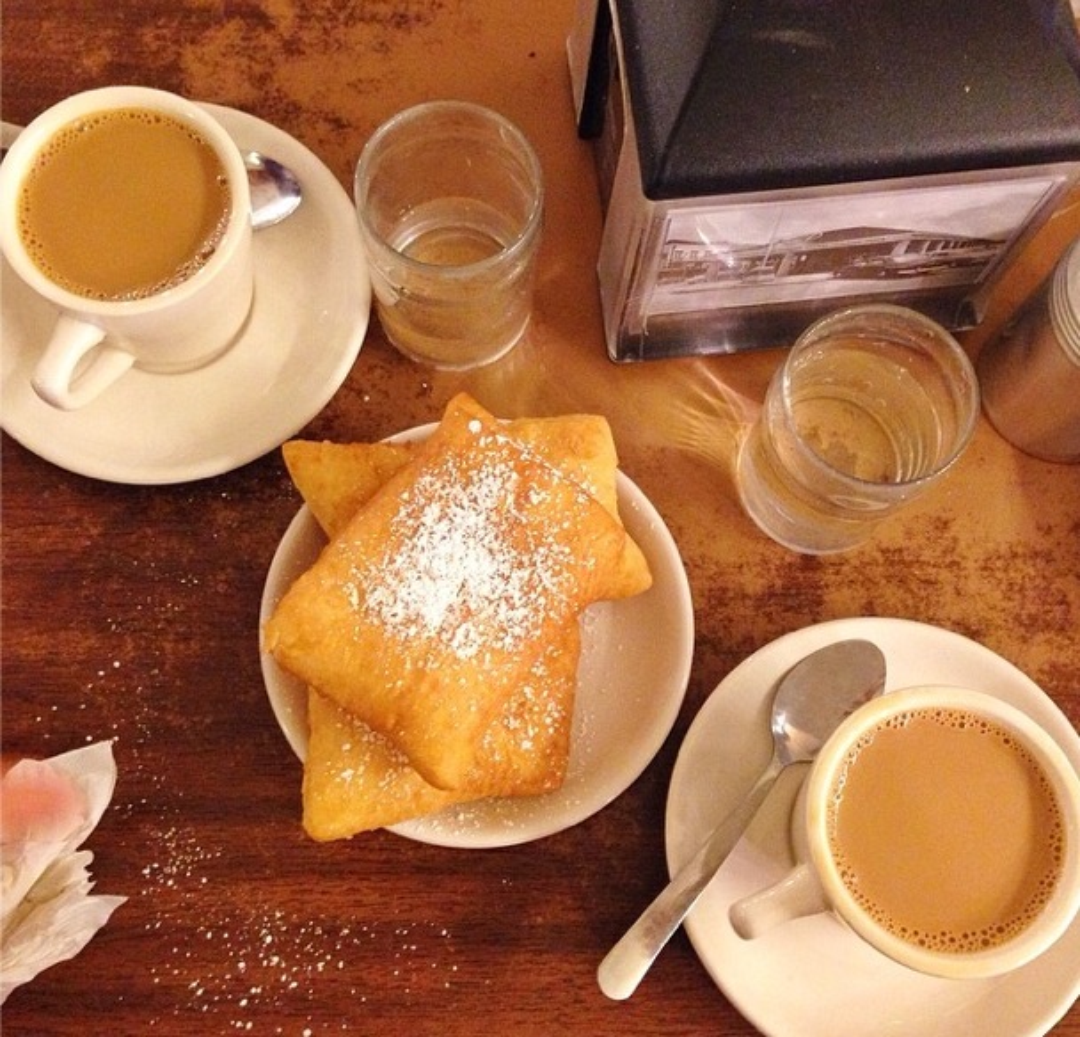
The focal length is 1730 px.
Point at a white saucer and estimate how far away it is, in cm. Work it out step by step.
Position in the image: (604, 689)
Endpoints: (277, 714), (686, 675)
Size in pixels = √((686 − 277)² + (714 − 675)²) = 411 px
Real size ≈ 13.9 cm
Depth = focal length × real size ÷ size in pixels = 1730 × 13.9 ÷ 411 = 58.5 cm
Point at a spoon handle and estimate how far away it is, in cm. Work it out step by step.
Position in the image: (679, 897)
Endpoints: (604, 993), (780, 764)
Size in pixels = √((780 − 604)² + (993 − 764)²) = 289 px
Real size ≈ 9.3 cm
Depth = focal length × real size ÷ size in pixels = 1730 × 9.3 ÷ 289 = 55.7 cm
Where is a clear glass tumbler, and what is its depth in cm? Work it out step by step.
Position in the image: (452, 229)
Endpoints: (441, 102), (459, 368)
Size in pixels = √((459 − 441)² + (368 − 102)²) = 267 px
Real size ≈ 9.6 cm
Depth = focal length × real size ÷ size in pixels = 1730 × 9.6 ÷ 267 = 62.2 cm
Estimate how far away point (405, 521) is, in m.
0.55
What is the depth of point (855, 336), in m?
0.61
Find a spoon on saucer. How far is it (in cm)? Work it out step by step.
Position in the image: (793, 743)
Endpoints: (608, 995), (864, 643)
Size in pixels = √((864 − 608)² + (995 − 643)²) = 435 px
Real size ≈ 14.5 cm
Depth = focal length × real size ÷ size in pixels = 1730 × 14.5 ÷ 435 = 57.7 cm
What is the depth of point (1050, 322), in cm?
59.2
